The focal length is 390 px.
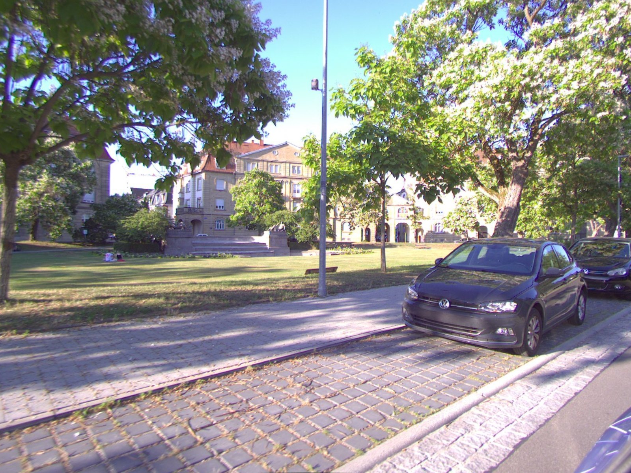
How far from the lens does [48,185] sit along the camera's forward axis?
42327mm

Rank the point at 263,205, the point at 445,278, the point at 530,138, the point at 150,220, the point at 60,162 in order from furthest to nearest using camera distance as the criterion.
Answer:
the point at 263,205 → the point at 60,162 → the point at 150,220 → the point at 530,138 → the point at 445,278

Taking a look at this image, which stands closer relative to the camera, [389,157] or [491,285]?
[491,285]

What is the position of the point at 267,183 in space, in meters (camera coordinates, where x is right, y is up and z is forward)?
(-7.86, 8.44, 64.52)

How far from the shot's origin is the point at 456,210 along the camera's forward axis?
2867 inches

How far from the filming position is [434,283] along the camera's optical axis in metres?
5.45

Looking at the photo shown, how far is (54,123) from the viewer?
6126 mm

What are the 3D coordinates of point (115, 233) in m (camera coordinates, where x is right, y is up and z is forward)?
(-21.45, 0.31, 41.60)

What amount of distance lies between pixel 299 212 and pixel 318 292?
4628 millimetres

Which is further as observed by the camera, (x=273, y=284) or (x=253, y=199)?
(x=253, y=199)

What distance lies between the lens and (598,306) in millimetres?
8275

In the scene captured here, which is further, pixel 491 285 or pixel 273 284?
pixel 273 284

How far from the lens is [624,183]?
30977mm

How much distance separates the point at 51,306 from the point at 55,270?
18.7m

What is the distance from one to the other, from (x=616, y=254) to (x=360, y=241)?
209 feet

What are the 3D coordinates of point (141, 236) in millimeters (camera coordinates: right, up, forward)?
(-19246, 9, 42945)

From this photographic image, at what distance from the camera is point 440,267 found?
600 centimetres

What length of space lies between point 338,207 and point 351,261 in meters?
45.2

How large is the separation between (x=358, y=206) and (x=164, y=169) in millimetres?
8696

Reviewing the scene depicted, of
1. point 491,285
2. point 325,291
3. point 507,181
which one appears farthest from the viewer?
point 507,181

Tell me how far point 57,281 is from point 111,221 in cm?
3568

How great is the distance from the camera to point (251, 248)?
52731 mm

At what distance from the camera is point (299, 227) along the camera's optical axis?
59.2m
